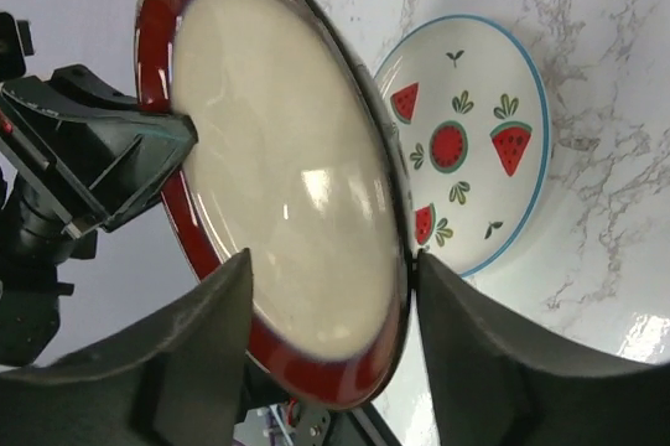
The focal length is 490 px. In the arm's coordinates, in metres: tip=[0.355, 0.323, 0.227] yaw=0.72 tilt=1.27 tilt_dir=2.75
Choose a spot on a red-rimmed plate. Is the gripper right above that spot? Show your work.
Red-rimmed plate: at (291, 176)
Going straight down, the gripper lands at: (397, 263)
Gap right in the picture ≈ -0.052 m
Gap up in the picture ≈ 0.038 m
Picture right, in the arm's axes = (cos(yaw), sin(yaw)) = (cos(0.72), sin(0.72)) = (0.752, 0.659)
Picture up, in the arm's axes = (-sin(yaw), cos(yaw)) = (-0.659, 0.752)
Move = gap right × picture right + gap up × picture up = -0.052 × (0.752, 0.659) + 0.038 × (-0.659, 0.752) = (-0.064, -0.006) m
New position = tip + move = (0.355, 0.323) + (-0.064, -0.006) = (0.291, 0.317) m
Length of the move = √((-0.064)² + (-0.006)²) = 0.064 m
Lined up (within 0.02 m)? 0.064 ≥ 0.02, so no
